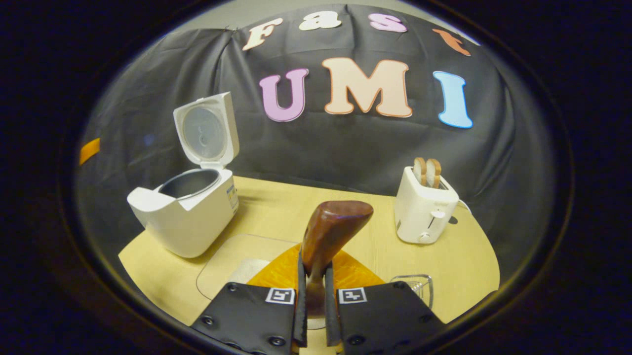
1. Depth to the surface at (363,281), please. Answer in centimeters. No need to be exact.
8
2. Can you tell me whether the surface at (433,264) or the surface at (332,300) is closer to the camera?
surface at (332,300)
3. distance from camera to the surface at (307,261), in centimeters? No need to be exact.
9
4. Need depth of the surface at (366,279) from the camera. Answer in centimeters. No need to be exact.
8
5. The surface at (403,283) — depth, in centimeters? No need to be exact.
6
6. In this picture, how far from the camera is the surface at (397,85), in centimeters? No need to be exact.
50
